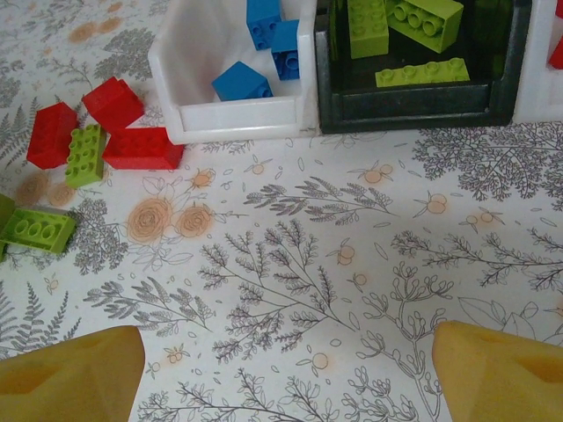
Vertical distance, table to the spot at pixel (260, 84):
0.033 m.
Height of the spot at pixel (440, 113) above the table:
0.032 m.
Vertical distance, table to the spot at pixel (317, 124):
0.032 m.
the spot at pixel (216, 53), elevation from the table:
0.016 m.
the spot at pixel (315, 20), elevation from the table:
0.079 m.
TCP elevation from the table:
0.123 m.
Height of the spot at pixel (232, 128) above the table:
0.032 m.
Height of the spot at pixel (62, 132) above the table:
0.018 m.
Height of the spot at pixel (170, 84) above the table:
0.058 m.
